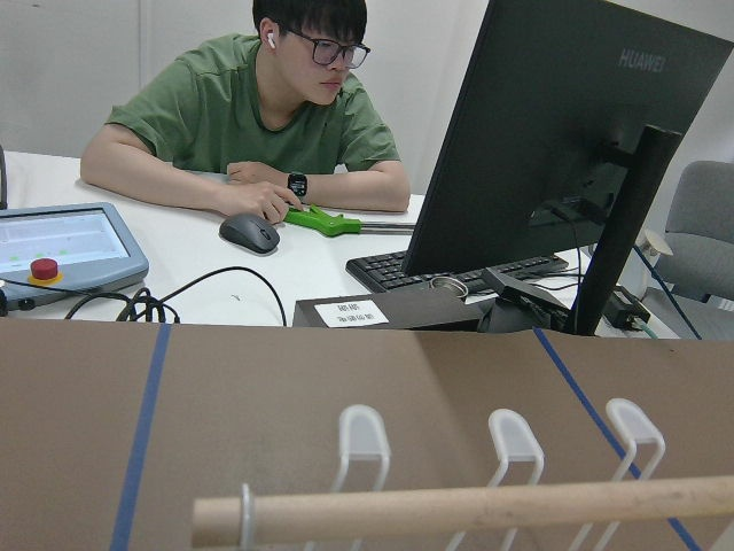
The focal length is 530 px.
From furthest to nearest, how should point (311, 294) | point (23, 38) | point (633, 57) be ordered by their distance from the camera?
point (23, 38)
point (311, 294)
point (633, 57)

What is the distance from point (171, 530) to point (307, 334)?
0.756ft

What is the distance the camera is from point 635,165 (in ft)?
2.066

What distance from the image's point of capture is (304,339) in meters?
0.519

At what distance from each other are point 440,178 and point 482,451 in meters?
0.267

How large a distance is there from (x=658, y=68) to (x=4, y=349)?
761mm

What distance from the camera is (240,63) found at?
3.441 ft

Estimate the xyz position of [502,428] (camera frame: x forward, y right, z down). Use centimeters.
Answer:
(23.2, 5.9, 6.8)

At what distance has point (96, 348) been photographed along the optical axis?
453 millimetres

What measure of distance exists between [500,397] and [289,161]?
791mm

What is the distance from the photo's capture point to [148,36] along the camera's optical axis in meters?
2.025

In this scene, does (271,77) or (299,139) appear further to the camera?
(299,139)

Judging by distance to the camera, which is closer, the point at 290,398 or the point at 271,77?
the point at 290,398

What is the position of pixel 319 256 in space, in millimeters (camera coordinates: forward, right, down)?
(894, -83, -29)

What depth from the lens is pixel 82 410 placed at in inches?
15.48

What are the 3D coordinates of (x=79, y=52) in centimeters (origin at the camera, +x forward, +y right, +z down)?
(199.5, -109.0, -83.6)

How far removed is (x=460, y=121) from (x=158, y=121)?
0.686 metres

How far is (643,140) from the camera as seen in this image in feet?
2.035

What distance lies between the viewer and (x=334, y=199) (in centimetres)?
106.1

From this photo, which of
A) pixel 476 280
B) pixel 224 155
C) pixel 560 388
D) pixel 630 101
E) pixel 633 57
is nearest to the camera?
pixel 560 388

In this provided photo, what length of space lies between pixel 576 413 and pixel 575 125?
324 mm

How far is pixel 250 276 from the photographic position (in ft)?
2.620

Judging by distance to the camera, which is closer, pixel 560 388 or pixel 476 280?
pixel 560 388
